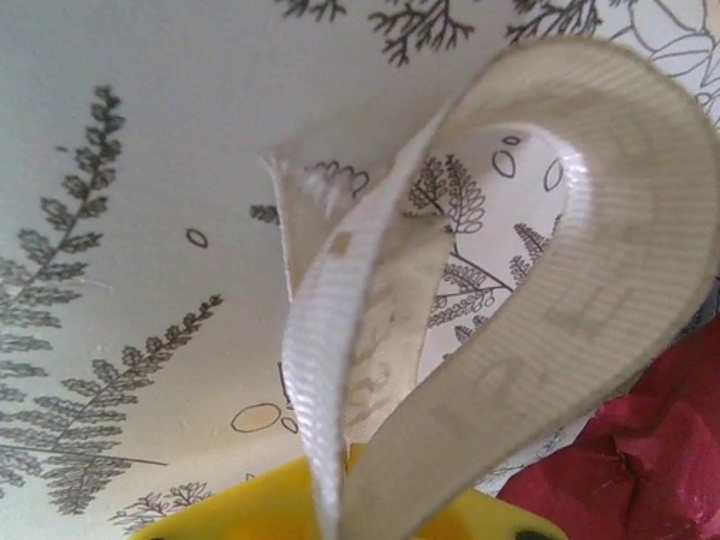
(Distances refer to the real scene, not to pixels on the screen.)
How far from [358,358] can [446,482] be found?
0.086 ft

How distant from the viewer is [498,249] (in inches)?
3.34

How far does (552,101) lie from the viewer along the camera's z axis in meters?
0.065

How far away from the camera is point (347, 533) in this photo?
0.064m

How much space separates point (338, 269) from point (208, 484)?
5.8cm

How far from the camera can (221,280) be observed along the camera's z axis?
64mm

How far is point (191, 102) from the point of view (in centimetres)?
4.8

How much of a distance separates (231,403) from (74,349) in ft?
0.090

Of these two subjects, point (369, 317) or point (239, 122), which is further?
point (369, 317)

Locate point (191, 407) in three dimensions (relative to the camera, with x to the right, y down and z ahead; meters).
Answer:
(-0.025, 0.020, 0.079)

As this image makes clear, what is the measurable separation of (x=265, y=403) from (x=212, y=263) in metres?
0.033

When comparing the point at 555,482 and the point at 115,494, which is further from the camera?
the point at 555,482

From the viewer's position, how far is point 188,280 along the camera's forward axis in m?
0.062

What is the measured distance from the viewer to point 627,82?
64mm

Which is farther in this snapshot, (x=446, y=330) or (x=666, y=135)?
(x=446, y=330)

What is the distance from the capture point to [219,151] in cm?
5.2

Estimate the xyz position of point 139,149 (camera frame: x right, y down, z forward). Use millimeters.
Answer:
(-20, -11, 49)

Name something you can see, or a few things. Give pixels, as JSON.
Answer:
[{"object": "red paper", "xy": [682, 457]}]
